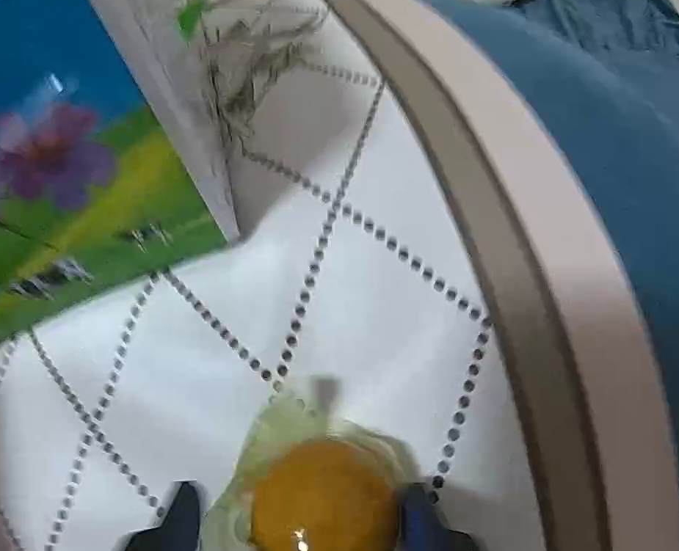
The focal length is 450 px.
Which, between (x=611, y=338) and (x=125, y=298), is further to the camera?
(x=125, y=298)

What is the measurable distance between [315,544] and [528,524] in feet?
0.194

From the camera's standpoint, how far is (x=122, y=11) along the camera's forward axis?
0.092 m

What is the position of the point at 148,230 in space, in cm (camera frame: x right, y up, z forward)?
(-6.1, 1.7, 14.0)

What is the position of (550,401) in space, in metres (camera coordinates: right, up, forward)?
(0.059, -0.032, 0.113)

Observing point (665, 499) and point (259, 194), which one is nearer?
point (665, 499)

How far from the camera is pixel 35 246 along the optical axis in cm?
12.8

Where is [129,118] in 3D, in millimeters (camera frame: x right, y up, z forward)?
(-53, 44, 108)

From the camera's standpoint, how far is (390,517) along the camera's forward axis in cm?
9.8

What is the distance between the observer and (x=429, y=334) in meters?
0.124

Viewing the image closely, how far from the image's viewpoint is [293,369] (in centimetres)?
13.1

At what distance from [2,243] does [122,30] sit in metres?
0.082

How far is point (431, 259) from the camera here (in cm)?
13.3

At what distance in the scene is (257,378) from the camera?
0.132 meters

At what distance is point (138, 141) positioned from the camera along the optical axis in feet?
0.375

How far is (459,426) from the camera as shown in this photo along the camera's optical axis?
0.375ft

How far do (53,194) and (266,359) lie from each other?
8.4cm

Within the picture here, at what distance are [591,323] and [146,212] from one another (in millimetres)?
137

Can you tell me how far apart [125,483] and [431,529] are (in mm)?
98

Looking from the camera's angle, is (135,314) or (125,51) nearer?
(125,51)

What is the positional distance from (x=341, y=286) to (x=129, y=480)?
3.59 inches
